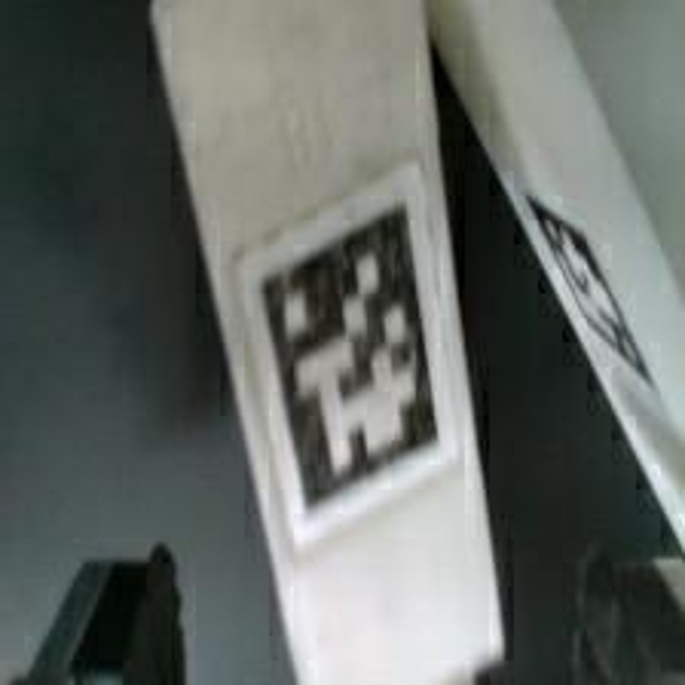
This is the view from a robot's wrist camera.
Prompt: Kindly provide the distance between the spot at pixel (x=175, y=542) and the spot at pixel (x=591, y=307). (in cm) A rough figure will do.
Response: 8 cm.

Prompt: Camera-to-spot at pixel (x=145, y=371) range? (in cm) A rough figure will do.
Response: 9 cm.

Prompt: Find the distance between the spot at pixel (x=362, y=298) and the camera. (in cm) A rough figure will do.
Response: 6 cm.

